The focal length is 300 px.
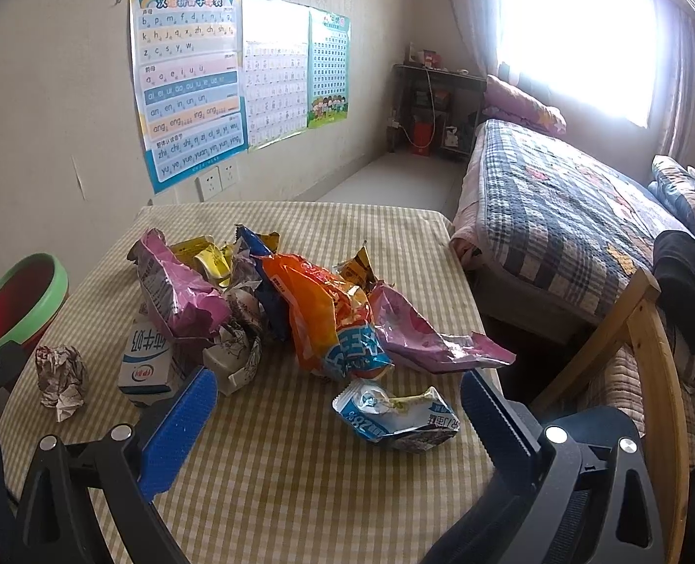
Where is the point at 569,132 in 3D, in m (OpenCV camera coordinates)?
(1.780, -1.201, 1.703)

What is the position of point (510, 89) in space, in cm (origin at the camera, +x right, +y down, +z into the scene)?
(109.9, -129.1, 150.1)

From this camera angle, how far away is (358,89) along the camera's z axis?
1.467 m

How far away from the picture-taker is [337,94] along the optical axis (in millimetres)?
1306

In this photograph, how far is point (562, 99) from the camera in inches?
63.22

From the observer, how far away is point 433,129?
208.5 cm

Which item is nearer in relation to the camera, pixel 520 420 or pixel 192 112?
pixel 520 420

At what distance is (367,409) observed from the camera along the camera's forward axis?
0.632 ft

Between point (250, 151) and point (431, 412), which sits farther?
point (250, 151)

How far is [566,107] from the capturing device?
1.620m

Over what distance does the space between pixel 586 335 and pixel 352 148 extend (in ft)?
5.298

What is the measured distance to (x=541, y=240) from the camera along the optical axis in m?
0.359

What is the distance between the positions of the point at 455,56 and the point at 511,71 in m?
0.471

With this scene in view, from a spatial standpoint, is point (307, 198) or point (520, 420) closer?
point (520, 420)

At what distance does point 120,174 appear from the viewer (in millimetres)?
545

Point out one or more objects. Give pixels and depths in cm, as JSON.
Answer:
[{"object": "bed", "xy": [559, 215], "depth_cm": 43.7}, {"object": "orange bag", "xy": [322, 319], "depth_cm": 22.1}, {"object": "table", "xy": [289, 496], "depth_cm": 16.9}, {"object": "crushed blue-white packet", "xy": [395, 416], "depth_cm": 19.3}, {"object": "shelf", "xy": [436, 109], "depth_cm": 205.3}]

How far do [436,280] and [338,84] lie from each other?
1.359 m

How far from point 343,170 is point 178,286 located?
1571 mm
